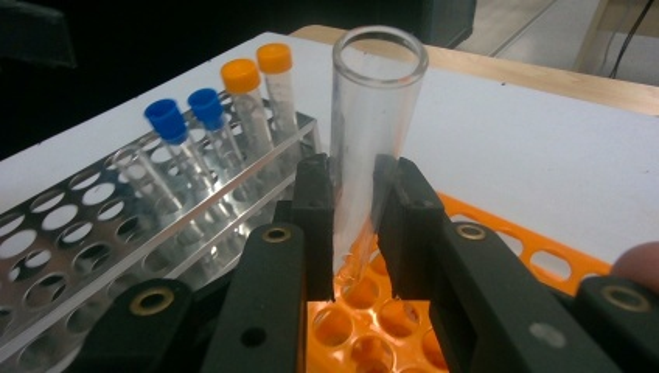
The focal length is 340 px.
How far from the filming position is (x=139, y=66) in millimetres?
714

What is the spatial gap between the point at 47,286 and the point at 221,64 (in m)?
0.416

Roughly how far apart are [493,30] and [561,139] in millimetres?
2157

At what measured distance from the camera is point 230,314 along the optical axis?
5.1 centimetres

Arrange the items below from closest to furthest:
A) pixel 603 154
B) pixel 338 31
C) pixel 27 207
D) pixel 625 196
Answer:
pixel 27 207 → pixel 625 196 → pixel 603 154 → pixel 338 31

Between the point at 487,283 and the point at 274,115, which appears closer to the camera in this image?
the point at 487,283

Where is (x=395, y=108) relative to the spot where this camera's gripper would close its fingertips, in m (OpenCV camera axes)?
(0.003, -0.021, -0.050)

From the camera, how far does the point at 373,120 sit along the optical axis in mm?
64

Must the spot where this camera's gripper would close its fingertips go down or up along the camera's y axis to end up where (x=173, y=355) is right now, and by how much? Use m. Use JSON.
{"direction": "down", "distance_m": 0.019}

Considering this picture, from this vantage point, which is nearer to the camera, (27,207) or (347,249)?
(347,249)

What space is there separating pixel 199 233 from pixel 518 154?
0.875 ft

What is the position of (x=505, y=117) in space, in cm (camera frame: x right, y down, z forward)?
(17.6, -6.8, 33.4)

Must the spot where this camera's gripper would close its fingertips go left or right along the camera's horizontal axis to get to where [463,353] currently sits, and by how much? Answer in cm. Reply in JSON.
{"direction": "right", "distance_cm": 1.8}

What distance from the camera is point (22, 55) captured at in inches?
6.16

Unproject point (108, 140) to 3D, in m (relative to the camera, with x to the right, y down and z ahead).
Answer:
(-0.251, -0.052, 0.382)

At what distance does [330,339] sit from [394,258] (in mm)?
92

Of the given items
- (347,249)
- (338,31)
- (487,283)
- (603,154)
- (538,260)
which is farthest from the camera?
(338,31)

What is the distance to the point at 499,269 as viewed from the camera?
0.061m

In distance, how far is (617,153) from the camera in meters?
0.282

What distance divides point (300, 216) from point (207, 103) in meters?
0.123

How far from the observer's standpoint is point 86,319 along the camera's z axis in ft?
0.601

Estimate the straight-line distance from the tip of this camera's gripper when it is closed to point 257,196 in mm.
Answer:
135

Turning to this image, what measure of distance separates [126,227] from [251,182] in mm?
84

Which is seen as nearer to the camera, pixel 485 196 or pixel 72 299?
pixel 72 299

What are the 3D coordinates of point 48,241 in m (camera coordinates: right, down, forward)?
(-0.154, 0.031, 0.184)

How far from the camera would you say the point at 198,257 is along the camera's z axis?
209mm

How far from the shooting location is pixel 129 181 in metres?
0.214
